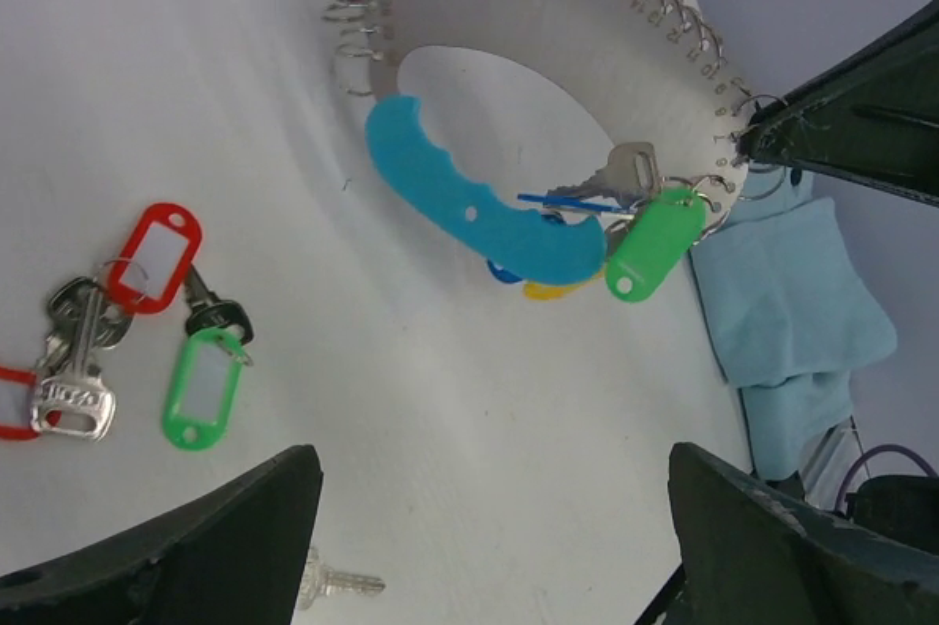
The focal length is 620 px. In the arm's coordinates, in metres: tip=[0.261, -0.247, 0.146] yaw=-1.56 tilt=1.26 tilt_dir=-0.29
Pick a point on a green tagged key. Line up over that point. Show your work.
Green tagged key: pixel (212, 362)
Going straight down, the gripper lands at: (264, 492)
Error right in the image: about -0.027 m
Error up in the image: about 0.048 m
Image right, in the arm's axes = (cos(yaw), sin(yaw)) = (cos(-1.56), sin(-1.56)) = (0.011, -1.000)
Image up, in the arm's axes = (-sin(yaw), cos(yaw)) = (1.000, 0.011)
Move = error right * image right + error up * image up = -0.027 * (0.011, -1.000) + 0.048 * (1.000, 0.011) = (0.048, 0.028) m
Goal = tip + move = (0.261, -0.247) + (0.048, 0.028) = (0.309, -0.219) m
Length of the move = sqrt(0.048^2 + 0.028^2) = 0.056 m
Lined up to begin with (within 0.02 m)? 0.056 >= 0.02, so no
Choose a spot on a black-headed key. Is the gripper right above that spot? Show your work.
Black-headed key: pixel (209, 311)
Going straight down, the gripper lands at: (264, 492)
Error right in the image: about -0.031 m
Error up in the image: about 0.068 m
Image right, in the arm's axes = (cos(yaw), sin(yaw)) = (cos(-1.56), sin(-1.56)) = (0.011, -1.000)
Image up, in the arm's axes = (-sin(yaw), cos(yaw)) = (1.000, 0.011)
Move = error right * image right + error up * image up = -0.031 * (0.011, -1.000) + 0.068 * (1.000, 0.011) = (0.068, 0.032) m
Goal = tip + move = (0.261, -0.247) + (0.068, 0.032) = (0.329, -0.215) m
Length of the move = sqrt(0.068^2 + 0.032^2) = 0.075 m
Lined up (within 0.02 m)? 0.075 >= 0.02, so no
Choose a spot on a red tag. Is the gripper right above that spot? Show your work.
Red tag: pixel (163, 245)
Going straight down, the gripper lands at: (264, 492)
Error right in the image: about -0.051 m
Error up in the image: about 0.090 m
Image right, in the arm's axes = (cos(yaw), sin(yaw)) = (cos(-1.56), sin(-1.56)) = (0.011, -1.000)
Image up, in the arm's axes = (-sin(yaw), cos(yaw)) = (1.000, 0.011)
Move = error right * image right + error up * image up = -0.051 * (0.011, -1.000) + 0.090 * (1.000, 0.011) = (0.089, 0.052) m
Goal = tip + move = (0.261, -0.247) + (0.089, 0.052) = (0.350, -0.195) m
Length of the move = sqrt(0.089^2 + 0.052^2) = 0.103 m
Lined up (within 0.02 m)? 0.103 >= 0.02, so no
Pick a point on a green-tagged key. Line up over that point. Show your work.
Green-tagged key: pixel (671, 224)
Going straight down, the gripper lands at: (264, 492)
Error right in the image: about 0.097 m
Error up in the image: about 0.100 m
Image right, in the arm's axes = (cos(yaw), sin(yaw)) = (cos(-1.56), sin(-1.56)) = (0.011, -1.000)
Image up, in the arm's axes = (-sin(yaw), cos(yaw)) = (1.000, 0.011)
Move = error right * image right + error up * image up = 0.097 * (0.011, -1.000) + 0.100 * (1.000, 0.011) = (0.101, -0.096) m
Goal = tip + move = (0.261, -0.247) + (0.101, -0.096) = (0.362, -0.343) m
Length of the move = sqrt(0.101^2 + (-0.096)^2) = 0.139 m
Lined up to begin with (within 0.02 m)? 0.139 >= 0.02, so no
